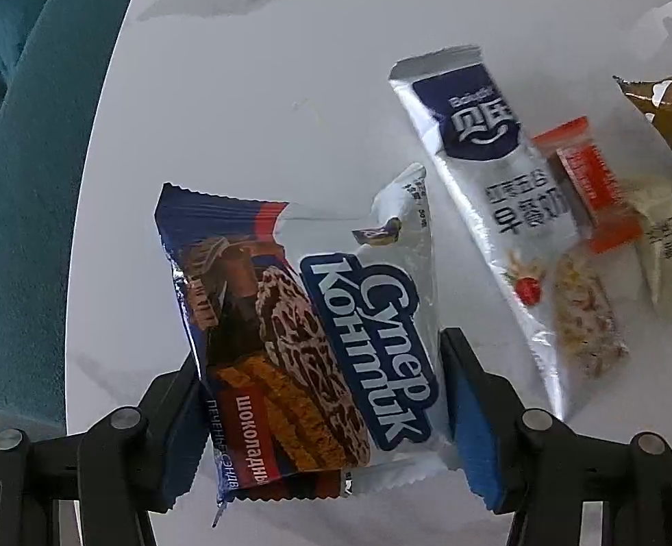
(1) From where the camera is, is the surface at [538, 275] the more distant one compared to the surface at [194, 317]?
Solution: Yes.
(2) From where the camera is, is the surface at [613, 55] the more distant one compared to the surface at [451, 407]?
Solution: Yes.
(3) From where the camera is, is the surface at [550, 318] the more distant one compared to the surface at [256, 31]?
Solution: No.
(4) Distance of the surface at [351, 189] from the lens, in centimeters? No need to be exact. Tell me briefly.
Solution: 16 centimeters from the camera.
(5) How far are the surface at [194, 317] and the surface at [550, 318] from each other, in centimeters? No need to be exact. Tell me briefly.
Solution: Close to 11 centimeters.
